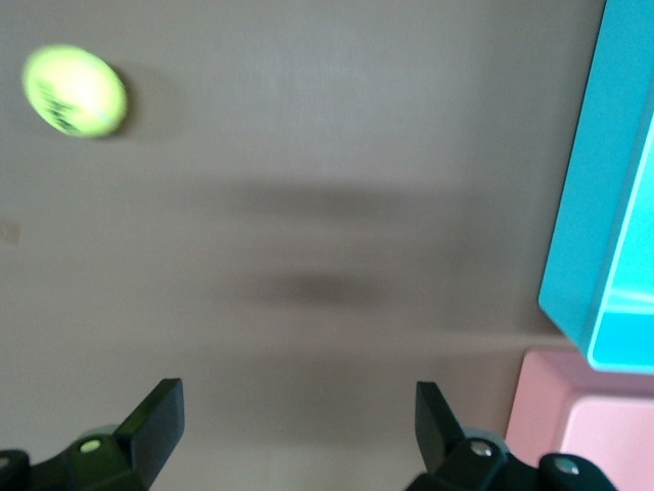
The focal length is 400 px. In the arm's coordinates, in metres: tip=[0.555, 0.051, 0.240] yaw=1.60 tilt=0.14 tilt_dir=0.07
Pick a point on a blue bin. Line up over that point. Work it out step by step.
Blue bin: pixel (598, 280)
Spot straight below the gripper: (314, 246)
Gap right in the image ~ 0.233 m
Gap up in the image ~ -0.011 m
Image right, in the arm's axes = (cos(yaw), sin(yaw)) = (cos(1.60), sin(1.60)) = (-0.029, 1.000)
Image up, in the arm's axes = (-sin(yaw), cos(yaw)) = (-1.000, -0.029)
Move = gap right * image right + gap up * image up = 0.233 * (-0.029, 1.000) + (-0.011) * (-1.000, -0.029) = (0.004, 0.233) m
Target = tip + move = (0.555, 0.051) + (0.004, 0.233) = (0.559, 0.284) m
Distance to move = sqrt(0.004**2 + 0.233**2) = 0.233 m
Lined up to begin with (within 0.02 m)? 0.233 >= 0.02, so no
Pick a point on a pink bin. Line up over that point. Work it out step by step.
Pink bin: pixel (577, 409)
Spot straight below the gripper: (314, 246)
Gap right in the image ~ 0.228 m
Gap up in the image ~ -0.128 m
Image right, in the arm's axes = (cos(yaw), sin(yaw)) = (cos(1.60), sin(1.60)) = (-0.029, 1.000)
Image up, in the arm's axes = (-sin(yaw), cos(yaw)) = (-1.000, -0.029)
Move = gap right * image right + gap up * image up = 0.228 * (-0.029, 1.000) + (-0.128) * (-1.000, -0.029) = (0.121, 0.232) m
Target = tip + move = (0.555, 0.051) + (0.121, 0.232) = (0.676, 0.283) m
Distance to move = sqrt(0.121**2 + 0.232**2) = 0.262 m
Lined up to begin with (within 0.02 m)? 0.262 >= 0.02, so no
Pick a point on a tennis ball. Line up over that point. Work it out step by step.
Tennis ball: pixel (74, 89)
Spot straight below the gripper: (314, 246)
Gap right in the image ~ -0.190 m
Gap up in the image ~ 0.146 m
Image right, in the arm's axes = (cos(yaw), sin(yaw)) = (cos(1.60), sin(1.60)) = (-0.029, 1.000)
Image up, in the arm's axes = (-sin(yaw), cos(yaw)) = (-1.000, -0.029)
Move = gap right * image right + gap up * image up = -0.190 * (-0.029, 1.000) + 0.146 * (-1.000, -0.029) = (-0.140, -0.194) m
Target = tip + move = (0.555, 0.051) + (-0.140, -0.194) = (0.415, -0.143) m
Distance to move = sqrt((-0.140)**2 + (-0.194)**2) = 0.239 m
Lined up to begin with (within 0.02 m)? 0.239 >= 0.02, so no
